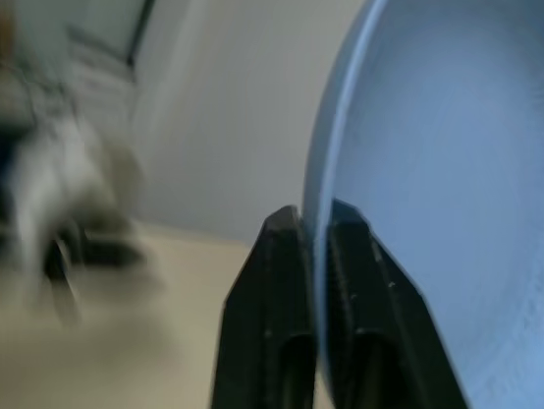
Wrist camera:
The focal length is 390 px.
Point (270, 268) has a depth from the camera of 67 millimeters.
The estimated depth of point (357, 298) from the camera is 64 millimeters.
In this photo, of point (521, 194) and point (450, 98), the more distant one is point (521, 194).
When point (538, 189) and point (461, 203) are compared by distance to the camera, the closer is point (461, 203).
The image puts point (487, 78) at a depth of 144 millimeters.
